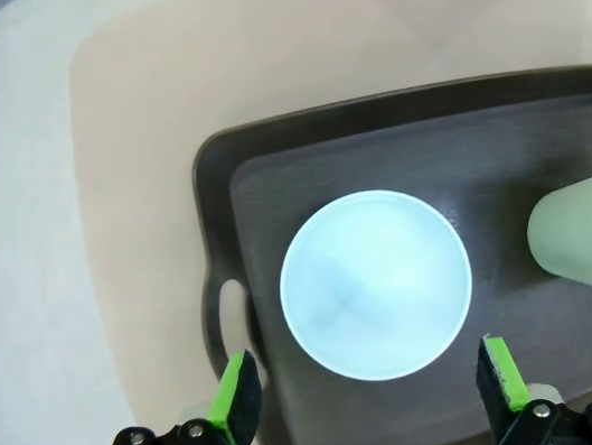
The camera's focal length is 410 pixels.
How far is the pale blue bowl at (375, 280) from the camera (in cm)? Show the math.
Real span ~ 12.2 cm
Edge pixels: (376, 191), (376, 380)
Span in the image = 380 - 191 = 189 px
Distance from the camera = focal length * real span / span in the image = 410 * 12.2 / 189 = 26.5 cm
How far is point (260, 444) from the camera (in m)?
0.265
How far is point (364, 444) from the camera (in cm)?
27.9
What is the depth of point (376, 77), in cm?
29.8
